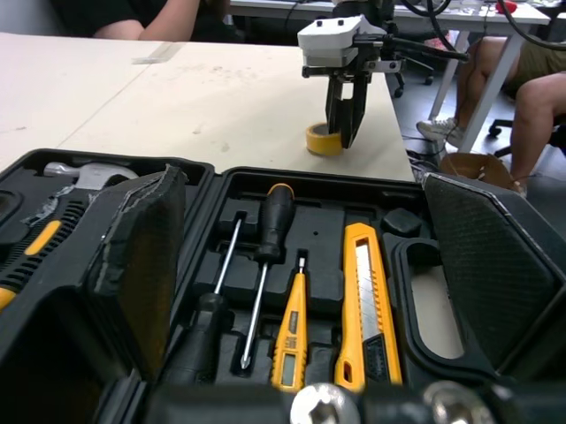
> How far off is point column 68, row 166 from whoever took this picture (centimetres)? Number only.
33.9
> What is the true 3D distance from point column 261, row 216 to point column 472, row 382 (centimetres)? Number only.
17.8
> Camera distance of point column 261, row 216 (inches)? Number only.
11.2
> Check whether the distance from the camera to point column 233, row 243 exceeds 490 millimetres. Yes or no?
No
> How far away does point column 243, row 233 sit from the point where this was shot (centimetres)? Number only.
27.2
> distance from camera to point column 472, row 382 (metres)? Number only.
0.177
